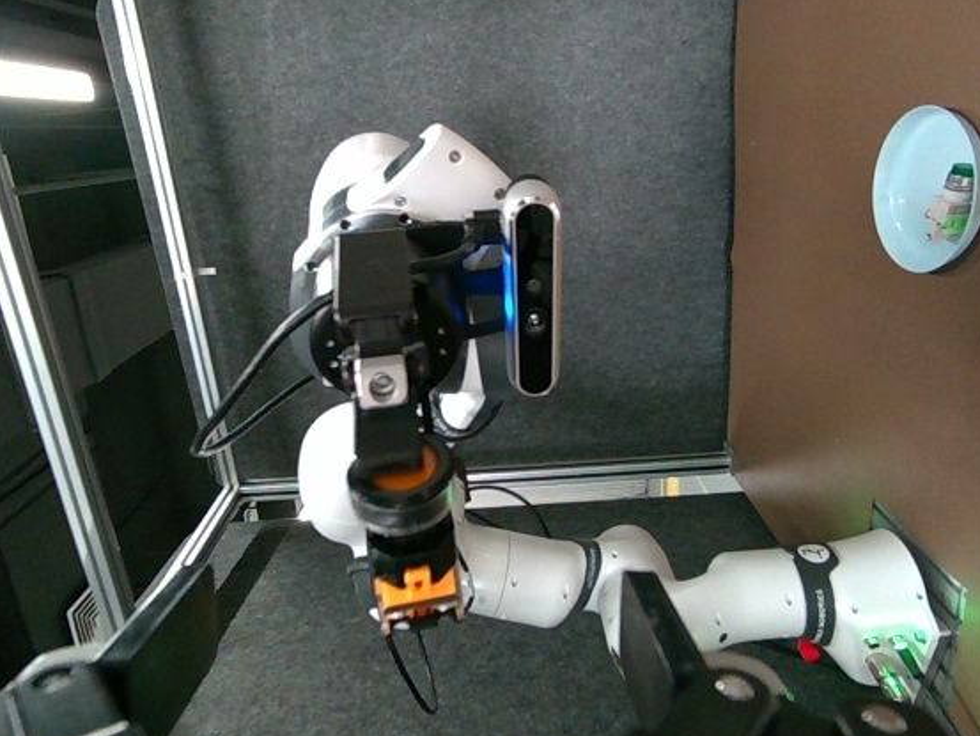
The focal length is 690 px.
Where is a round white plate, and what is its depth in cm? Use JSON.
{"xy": [931, 137], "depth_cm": 75.5}
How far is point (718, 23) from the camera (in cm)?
134.8
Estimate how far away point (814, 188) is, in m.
1.069
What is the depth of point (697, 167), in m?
1.439
